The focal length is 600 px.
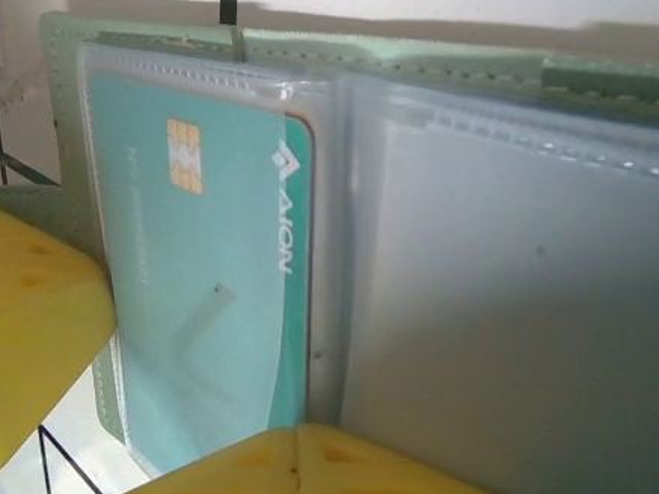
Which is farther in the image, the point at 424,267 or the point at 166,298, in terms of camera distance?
the point at 166,298

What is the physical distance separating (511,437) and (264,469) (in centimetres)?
3.0

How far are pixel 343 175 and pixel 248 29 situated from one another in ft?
0.098

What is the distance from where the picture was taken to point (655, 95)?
0.055m

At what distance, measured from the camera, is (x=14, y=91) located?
14.7 centimetres

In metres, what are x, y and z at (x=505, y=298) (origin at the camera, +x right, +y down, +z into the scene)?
(0.019, 0.006, 0.066)

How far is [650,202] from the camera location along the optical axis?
5.5 cm

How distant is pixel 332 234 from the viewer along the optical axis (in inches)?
3.02

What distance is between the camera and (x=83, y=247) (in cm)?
13.0

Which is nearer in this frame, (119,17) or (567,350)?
(567,350)

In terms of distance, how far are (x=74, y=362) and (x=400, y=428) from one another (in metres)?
0.071

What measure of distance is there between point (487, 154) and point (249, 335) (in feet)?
0.156

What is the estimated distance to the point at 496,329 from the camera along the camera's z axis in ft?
0.223

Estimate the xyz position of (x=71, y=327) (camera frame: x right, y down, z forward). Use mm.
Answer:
(-51, 16, 115)

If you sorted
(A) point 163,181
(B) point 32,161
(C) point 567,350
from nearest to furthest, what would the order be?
1. (C) point 567,350
2. (A) point 163,181
3. (B) point 32,161

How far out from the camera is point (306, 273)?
0.080 m

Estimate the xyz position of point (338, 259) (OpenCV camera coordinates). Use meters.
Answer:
(0.001, 0.002, 0.079)

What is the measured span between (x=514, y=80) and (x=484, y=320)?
1.03 inches

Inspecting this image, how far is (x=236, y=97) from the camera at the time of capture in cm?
7.9

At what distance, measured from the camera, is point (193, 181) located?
90mm

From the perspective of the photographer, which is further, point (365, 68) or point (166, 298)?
point (166, 298)

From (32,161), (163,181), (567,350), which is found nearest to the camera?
(567,350)

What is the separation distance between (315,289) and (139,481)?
0.357ft
